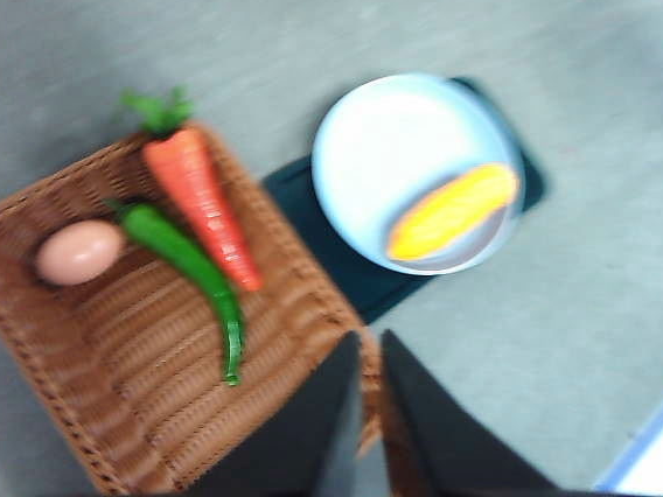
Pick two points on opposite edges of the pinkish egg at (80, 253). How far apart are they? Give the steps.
Actual span: about 4.2 cm
Endpoints: (67, 226), (92, 278)
Span in the image = sqrt((92 - 67)^2 + (278 - 226)^2) = 58 px
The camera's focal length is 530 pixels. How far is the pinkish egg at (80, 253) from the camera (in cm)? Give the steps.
Depth = focal length * actual span / span in the image = 530 * 4.2 / 58 = 38.4 cm
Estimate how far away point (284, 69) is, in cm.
53.8
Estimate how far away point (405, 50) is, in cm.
58.0
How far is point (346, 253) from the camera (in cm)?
48.4
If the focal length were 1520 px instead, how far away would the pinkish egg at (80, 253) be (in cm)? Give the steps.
Depth = focal length * actual span / span in the image = 1520 * 4.2 / 58 = 110.1 cm
